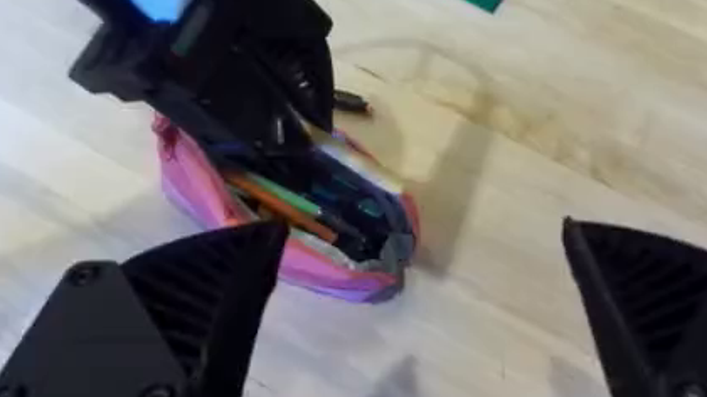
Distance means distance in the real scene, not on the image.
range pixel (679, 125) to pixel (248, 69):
40.2 cm
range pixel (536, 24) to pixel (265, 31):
35.0 cm
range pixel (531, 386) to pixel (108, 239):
35.8 cm
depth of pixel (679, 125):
51.8 cm
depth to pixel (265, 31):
30.2 cm
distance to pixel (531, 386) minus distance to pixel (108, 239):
-7.1 cm
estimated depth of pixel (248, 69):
30.0 cm
